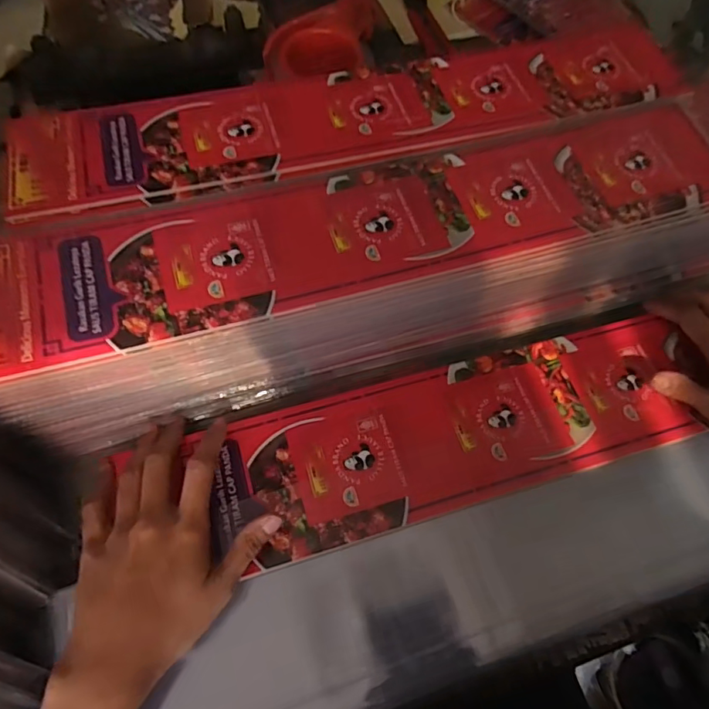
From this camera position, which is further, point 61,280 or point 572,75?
point 572,75

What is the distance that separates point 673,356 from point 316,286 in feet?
0.92

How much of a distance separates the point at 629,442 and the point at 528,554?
109mm

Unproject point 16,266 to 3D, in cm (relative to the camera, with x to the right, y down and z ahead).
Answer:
(-21.5, -5.5, 34.7)

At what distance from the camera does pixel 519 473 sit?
339 millimetres

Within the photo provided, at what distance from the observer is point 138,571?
0.926ft

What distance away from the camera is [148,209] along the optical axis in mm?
377

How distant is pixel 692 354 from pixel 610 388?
0.07 m

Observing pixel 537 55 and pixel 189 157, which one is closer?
pixel 189 157

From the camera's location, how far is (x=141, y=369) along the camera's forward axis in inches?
12.98

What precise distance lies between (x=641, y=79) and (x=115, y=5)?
1.958 feet

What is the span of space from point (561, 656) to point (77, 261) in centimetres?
40.5

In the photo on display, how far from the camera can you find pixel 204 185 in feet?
1.27

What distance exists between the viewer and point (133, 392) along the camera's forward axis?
34.0 cm

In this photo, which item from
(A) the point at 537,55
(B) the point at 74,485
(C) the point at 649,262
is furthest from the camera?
(A) the point at 537,55

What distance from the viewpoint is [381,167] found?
0.39 m

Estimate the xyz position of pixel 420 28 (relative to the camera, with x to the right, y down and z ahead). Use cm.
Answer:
(7.9, -37.3, 61.0)

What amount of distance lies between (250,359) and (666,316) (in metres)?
0.32

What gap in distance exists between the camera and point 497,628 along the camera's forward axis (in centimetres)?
34.6

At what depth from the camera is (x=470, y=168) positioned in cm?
39.2

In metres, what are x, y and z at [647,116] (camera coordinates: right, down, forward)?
(0.239, -0.192, 0.412)

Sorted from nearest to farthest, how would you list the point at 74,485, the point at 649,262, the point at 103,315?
the point at 103,315 → the point at 74,485 → the point at 649,262
